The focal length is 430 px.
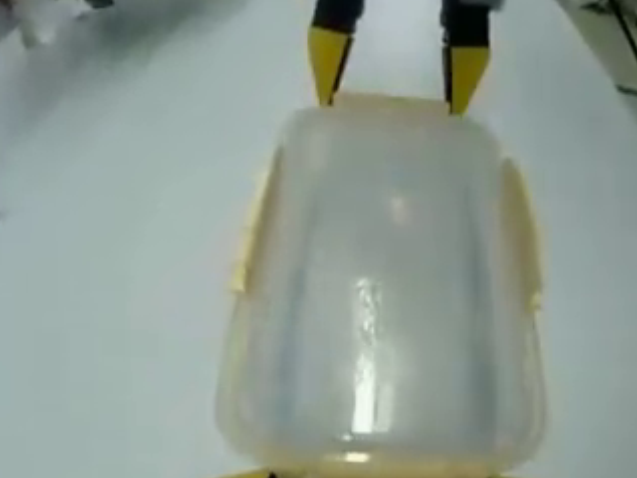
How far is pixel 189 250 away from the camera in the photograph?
0.271 meters

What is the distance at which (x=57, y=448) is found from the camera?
20.0 centimetres

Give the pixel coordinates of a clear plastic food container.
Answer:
(378, 316)

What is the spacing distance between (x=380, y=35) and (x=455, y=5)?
261 mm

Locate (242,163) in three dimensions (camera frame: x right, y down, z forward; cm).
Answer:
(-5.8, -5.6, 31.2)

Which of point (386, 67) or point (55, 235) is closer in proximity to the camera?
point (55, 235)

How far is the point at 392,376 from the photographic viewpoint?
0.180m

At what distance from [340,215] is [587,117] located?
0.264 m

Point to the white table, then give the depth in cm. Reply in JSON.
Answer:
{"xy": [45, 286], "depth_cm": 27.3}

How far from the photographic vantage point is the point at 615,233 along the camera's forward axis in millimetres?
241

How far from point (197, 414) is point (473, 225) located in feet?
0.584

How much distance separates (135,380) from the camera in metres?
0.222

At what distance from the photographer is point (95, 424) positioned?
0.208 metres

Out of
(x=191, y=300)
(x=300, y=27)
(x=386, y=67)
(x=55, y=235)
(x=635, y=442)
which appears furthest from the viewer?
(x=300, y=27)

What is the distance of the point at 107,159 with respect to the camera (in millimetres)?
344

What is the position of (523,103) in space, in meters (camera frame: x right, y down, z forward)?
(0.175, -0.124, 0.330)

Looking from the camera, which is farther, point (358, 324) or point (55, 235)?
point (55, 235)

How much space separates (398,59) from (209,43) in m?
0.220

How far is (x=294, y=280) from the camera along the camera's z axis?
0.692 feet
